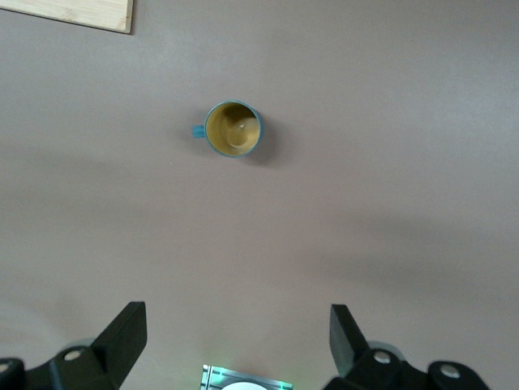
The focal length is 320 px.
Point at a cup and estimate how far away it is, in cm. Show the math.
Position in the image: (233, 127)
Opposite edges: (215, 150), (245, 103)
Apparent size = √((245 - 215)² + (150 - 103)²) = 56 px
Real size ≈ 9.4 cm
Distance from the camera = focal length · real size / apparent size = 320 · 9.4 / 56 = 53.7 cm
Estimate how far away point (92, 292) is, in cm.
65.3
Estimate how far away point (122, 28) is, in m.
0.515
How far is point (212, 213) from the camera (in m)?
0.588
